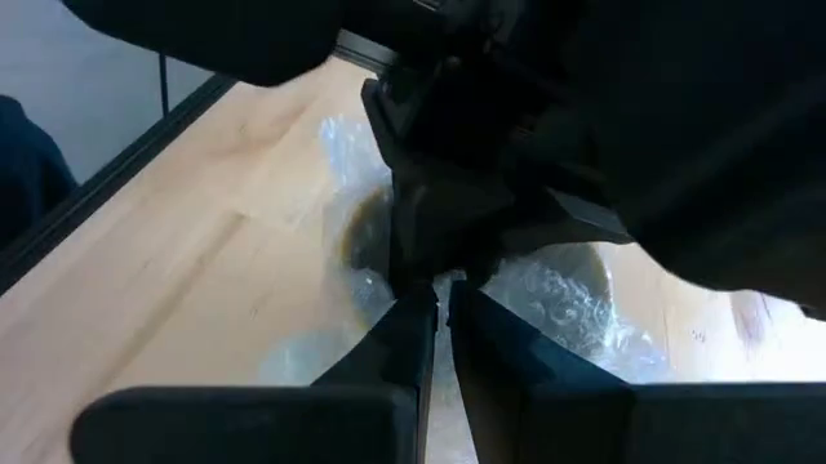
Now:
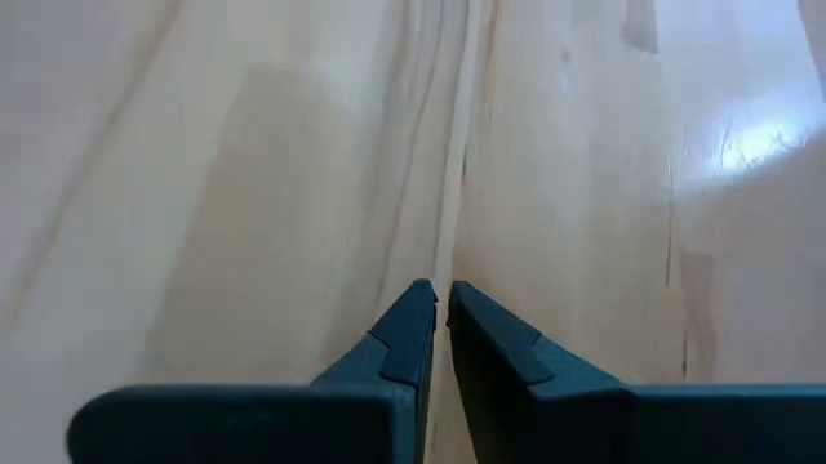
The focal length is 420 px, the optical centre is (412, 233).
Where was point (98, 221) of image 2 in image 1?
out of view
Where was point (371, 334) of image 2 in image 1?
on the gripper
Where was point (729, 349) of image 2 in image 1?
out of view
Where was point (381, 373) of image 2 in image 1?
on the gripper
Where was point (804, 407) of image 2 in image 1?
on the gripper
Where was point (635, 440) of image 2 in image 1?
on the gripper
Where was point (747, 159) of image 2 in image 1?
out of view
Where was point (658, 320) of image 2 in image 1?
out of view
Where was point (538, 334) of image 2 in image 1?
on the gripper
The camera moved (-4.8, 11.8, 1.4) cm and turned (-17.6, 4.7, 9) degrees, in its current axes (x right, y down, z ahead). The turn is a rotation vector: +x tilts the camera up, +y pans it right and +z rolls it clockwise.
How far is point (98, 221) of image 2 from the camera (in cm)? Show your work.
Same point in image 1: out of view, so can't triangulate
Estimated depth ≈ 12.3 cm
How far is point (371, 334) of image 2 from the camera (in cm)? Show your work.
Same point in image 1: it moves with the camera, so can't triangulate
Estimated depth ≈ 7.4 cm
